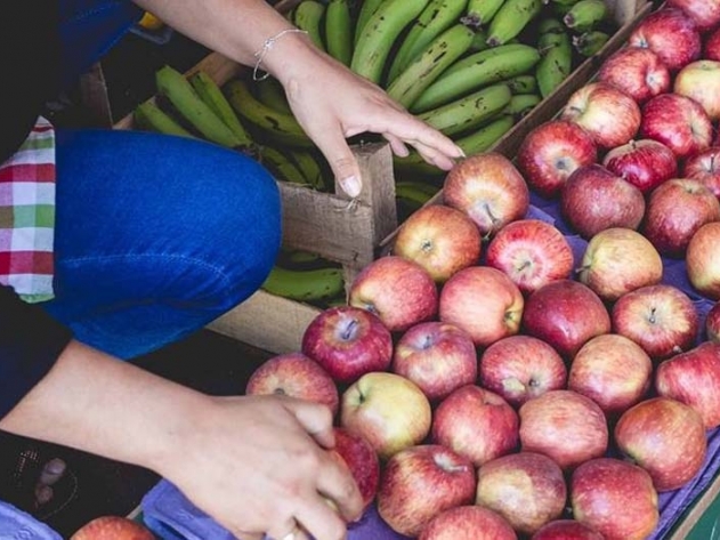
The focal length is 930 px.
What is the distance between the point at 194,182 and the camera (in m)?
2.05

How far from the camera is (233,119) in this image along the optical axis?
109 inches

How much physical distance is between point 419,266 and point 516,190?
0.33m

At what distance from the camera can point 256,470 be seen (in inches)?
41.8

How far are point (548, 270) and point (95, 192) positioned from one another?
95cm

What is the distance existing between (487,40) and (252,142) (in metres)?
0.87

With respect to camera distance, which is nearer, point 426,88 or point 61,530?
point 61,530

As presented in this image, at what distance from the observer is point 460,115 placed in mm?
2741

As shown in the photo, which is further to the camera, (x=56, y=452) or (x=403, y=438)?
(x=56, y=452)

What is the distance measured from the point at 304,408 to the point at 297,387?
398mm

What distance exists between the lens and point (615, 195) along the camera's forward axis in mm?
2002

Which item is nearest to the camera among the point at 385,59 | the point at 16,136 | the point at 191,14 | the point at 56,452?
the point at 16,136

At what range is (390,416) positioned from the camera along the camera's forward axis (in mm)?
1527

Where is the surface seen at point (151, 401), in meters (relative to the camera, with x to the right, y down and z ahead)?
(-0.24, 0.15, 1.08)

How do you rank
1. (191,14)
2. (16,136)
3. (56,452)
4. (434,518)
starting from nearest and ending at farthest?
1. (434,518)
2. (16,136)
3. (191,14)
4. (56,452)

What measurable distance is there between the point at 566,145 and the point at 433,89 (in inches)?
31.0

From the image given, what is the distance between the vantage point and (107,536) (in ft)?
4.51

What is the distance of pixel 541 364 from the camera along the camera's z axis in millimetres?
1636

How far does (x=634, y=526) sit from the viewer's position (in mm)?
1397

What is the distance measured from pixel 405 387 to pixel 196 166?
809 mm

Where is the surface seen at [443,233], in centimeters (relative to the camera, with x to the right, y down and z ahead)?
(17, -7, 187)

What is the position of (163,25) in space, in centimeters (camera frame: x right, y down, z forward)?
(-80, -100, 379)

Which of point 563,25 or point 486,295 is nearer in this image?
point 486,295
